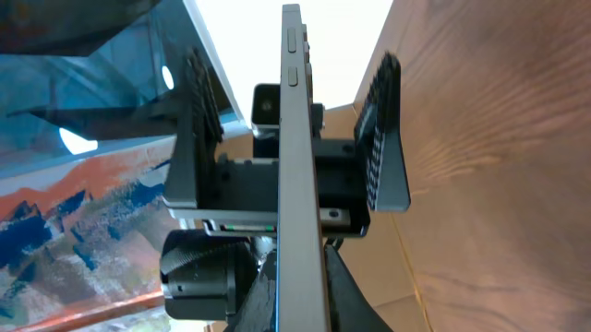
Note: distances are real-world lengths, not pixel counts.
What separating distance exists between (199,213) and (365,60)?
685 mm

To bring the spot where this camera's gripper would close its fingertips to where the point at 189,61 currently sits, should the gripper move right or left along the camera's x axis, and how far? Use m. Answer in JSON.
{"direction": "left", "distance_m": 0.049}

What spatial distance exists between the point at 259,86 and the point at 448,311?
702 millimetres

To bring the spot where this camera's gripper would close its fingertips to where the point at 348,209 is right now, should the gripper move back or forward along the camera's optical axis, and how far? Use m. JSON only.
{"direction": "forward", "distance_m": 0.088}

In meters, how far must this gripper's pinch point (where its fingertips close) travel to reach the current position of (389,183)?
0.07

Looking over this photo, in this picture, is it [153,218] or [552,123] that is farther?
[153,218]

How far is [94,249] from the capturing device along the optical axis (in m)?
0.83

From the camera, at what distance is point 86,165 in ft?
2.84

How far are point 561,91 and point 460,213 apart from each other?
284mm

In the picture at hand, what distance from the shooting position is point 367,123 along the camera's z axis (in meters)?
0.17

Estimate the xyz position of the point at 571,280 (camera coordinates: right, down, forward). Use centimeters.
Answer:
(32.0, 13.4, 34.2)

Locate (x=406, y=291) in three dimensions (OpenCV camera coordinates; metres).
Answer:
(0.325, 0.363, 0.849)

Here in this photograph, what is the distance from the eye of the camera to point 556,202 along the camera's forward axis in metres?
0.33

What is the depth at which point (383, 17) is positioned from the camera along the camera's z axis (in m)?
0.60

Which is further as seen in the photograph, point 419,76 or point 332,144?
point 419,76

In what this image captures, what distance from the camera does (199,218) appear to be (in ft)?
0.53

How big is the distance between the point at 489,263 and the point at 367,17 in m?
0.49

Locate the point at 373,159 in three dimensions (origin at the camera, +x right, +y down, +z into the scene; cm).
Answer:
(4.2, -0.3, 15.4)

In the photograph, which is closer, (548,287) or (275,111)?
(275,111)

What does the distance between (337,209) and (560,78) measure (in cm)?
28.6

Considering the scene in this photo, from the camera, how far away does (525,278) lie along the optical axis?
1.349 ft

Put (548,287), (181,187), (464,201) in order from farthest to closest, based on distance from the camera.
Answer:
(464,201) > (548,287) > (181,187)

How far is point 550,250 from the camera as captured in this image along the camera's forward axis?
35.7 centimetres

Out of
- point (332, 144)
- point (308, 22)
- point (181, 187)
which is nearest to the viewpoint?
point (181, 187)

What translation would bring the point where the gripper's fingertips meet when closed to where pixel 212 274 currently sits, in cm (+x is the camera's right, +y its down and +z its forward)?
(-6.2, 5.0, 13.6)

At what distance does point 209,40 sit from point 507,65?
48.3 cm

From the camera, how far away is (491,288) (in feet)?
1.62
